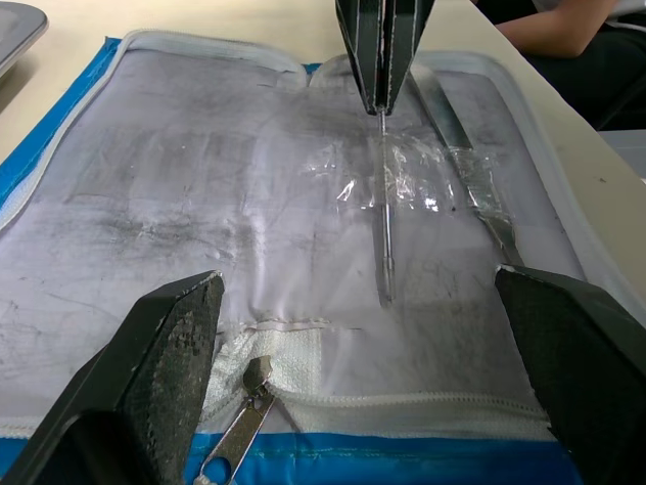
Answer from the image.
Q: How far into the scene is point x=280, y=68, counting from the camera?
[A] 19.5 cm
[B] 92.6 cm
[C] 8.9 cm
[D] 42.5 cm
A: A
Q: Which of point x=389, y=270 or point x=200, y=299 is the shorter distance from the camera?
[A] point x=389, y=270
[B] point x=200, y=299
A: B
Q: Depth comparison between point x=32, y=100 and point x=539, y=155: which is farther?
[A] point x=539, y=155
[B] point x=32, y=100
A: B
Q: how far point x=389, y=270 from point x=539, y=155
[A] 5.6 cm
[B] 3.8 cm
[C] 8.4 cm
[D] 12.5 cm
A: C
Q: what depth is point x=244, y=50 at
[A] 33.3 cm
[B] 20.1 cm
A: B
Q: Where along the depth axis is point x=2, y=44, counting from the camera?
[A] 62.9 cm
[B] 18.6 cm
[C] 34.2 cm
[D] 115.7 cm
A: B
